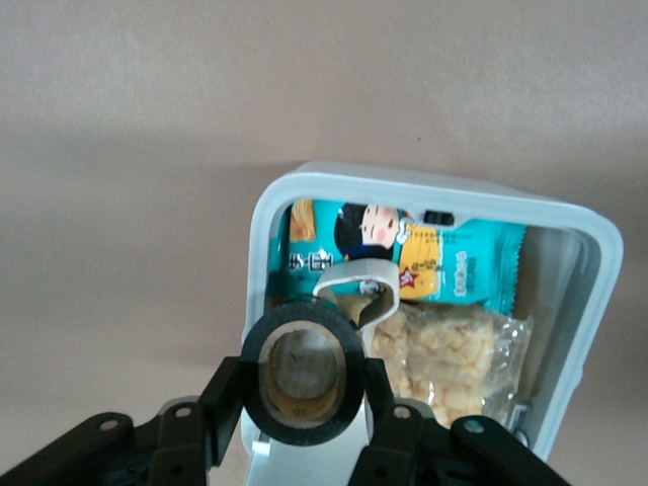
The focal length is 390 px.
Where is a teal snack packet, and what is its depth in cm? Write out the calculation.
Pixel: (464, 265)
Opposite edges: (270, 247), (517, 265)
Apparent size = √((517 − 270)² + (265 − 247)²) = 248 px
Physical size ≈ 10.8 cm
Distance from the camera = focal length × physical size ÷ apparent size = 390 × 10.8 ÷ 248 = 17.0 cm
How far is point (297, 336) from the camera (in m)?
0.162
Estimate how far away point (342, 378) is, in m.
0.153
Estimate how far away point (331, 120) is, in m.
0.256
